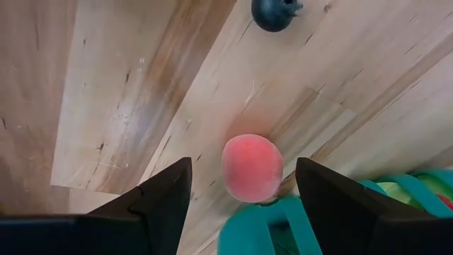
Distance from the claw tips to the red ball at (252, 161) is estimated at 8 millimetres.
